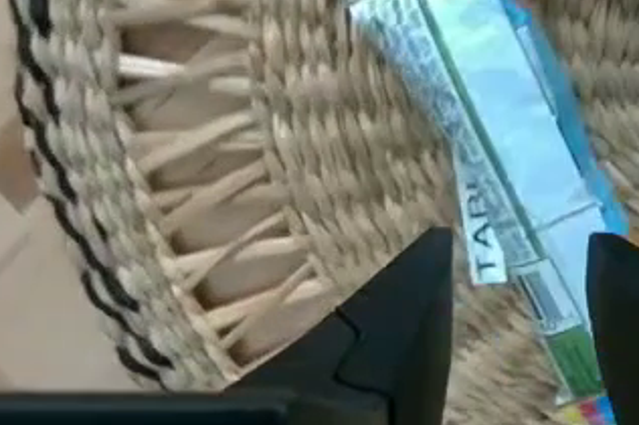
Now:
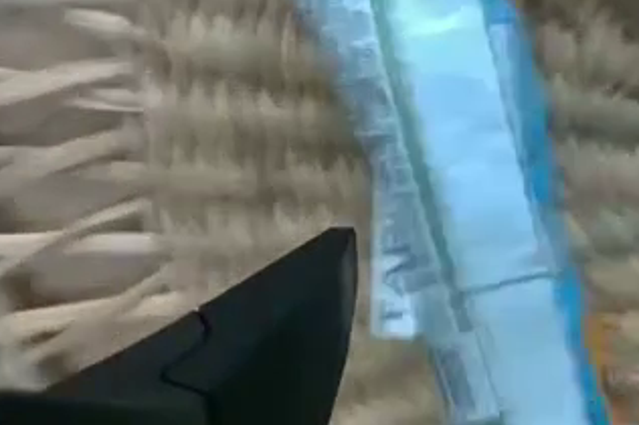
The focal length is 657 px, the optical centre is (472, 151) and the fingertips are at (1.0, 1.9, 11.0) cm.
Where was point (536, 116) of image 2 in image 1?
[565, 89]
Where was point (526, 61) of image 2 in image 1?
[548, 50]
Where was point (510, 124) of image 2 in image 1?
[546, 98]
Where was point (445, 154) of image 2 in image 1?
[501, 128]
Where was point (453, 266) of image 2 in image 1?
[524, 211]
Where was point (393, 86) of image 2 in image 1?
[455, 85]
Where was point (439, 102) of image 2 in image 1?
[489, 91]
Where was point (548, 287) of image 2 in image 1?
[598, 214]
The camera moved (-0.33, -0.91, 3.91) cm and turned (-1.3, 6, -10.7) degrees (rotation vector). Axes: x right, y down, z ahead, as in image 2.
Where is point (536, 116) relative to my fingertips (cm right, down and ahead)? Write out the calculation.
Same point in image 1: (565, 89)
Lens distortion: small
Corrected for the turn = (565, 89) rotated by (1.3, -6, 10.7) degrees = (507, 87)
Disparity in x = 507 - 536 = -29 px
Pixels from centre = 507 - 472 = 35 px
Depth = (focal length · move right - pixels from centre · move ahead) / disparity = (657 · (-0.33) - 35 · 3.91) / (-29) = (-216.81 - 136.85) / (-29) = -353.66 / (-29) = 12.2 cm
Right of the camera = (x - centre x) · depth / focal length = (536 - 472) · 12.2 / 657 = 1.2 cm
Down from the camera = (y - centre y) · depth / focal length = (116 - 151) · 12.2 / 657 = -0.6 cm
Offset = (right, down, depth) - fingertips = (1.2, -0.6, 12.2) - (1.0, 1.9, 11.0) = (0.2, -2.5, 1.2) cm
Between the fingers? no
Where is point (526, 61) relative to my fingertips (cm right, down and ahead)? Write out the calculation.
Same point in image 1: (548, 50)
Lens distortion: small
Corrected for the turn = (548, 50) rotated by (1.3, -6, 10.7) degrees = (498, 45)
Disparity in x = 498 - 526 = -28 px
Pixels from centre = 498 - 472 = 26 px
Depth = (focal length · move right - pixels from centre · move ahead) / disparity = (657 · (-0.33) - 26 · 3.91) / (-28) = (-216.81 - 101.66) / (-28) = -318.47 / (-28) = 11.4 cm
Right of the camera = (x - centre x) · depth / focal length = (526 - 472) · 11.4 / 657 = 0.9 cm
Down from the camera = (y - centre y) · depth / focal length = (61 - 151) · 11.4 / 657 = -1.6 cm
Offset = (right, down, depth) - fingertips = (0.9, -1.6, 11.4) - (1.0, 1.9, 11.0) = (-0.1, -3.5, 0.4) cm
Between the fingers? no
